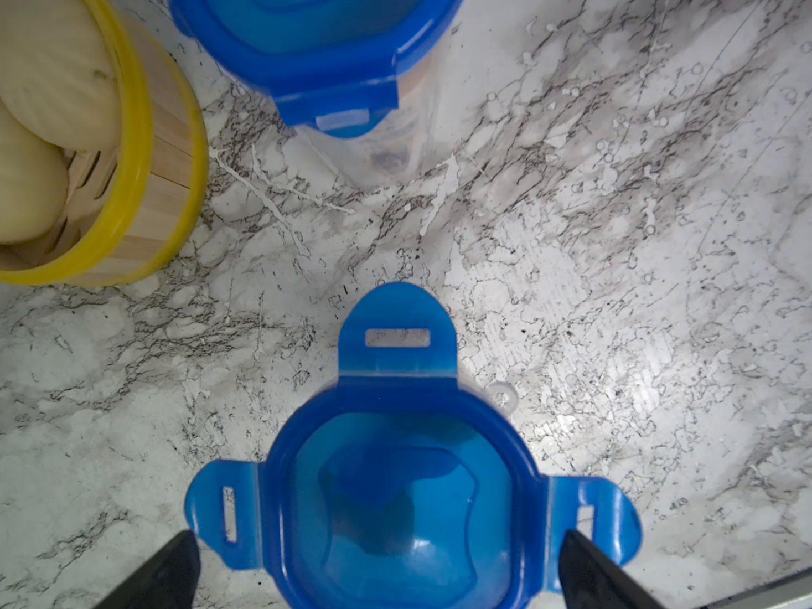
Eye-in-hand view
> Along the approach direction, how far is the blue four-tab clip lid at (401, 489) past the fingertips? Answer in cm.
0.8
